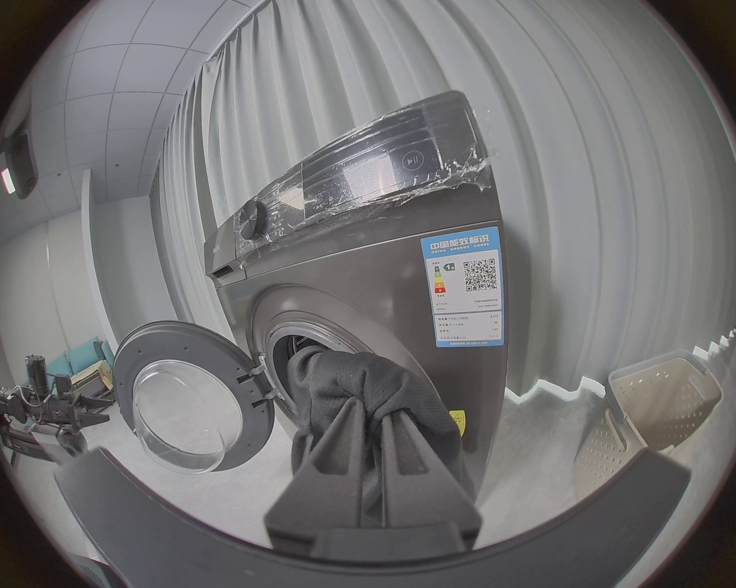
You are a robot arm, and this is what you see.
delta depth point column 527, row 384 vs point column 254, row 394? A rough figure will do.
219 mm.
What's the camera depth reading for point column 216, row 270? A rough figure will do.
376 mm.
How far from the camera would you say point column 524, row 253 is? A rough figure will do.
519 mm.
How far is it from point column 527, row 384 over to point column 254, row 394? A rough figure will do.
953 mm.
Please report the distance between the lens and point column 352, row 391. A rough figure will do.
83 mm.
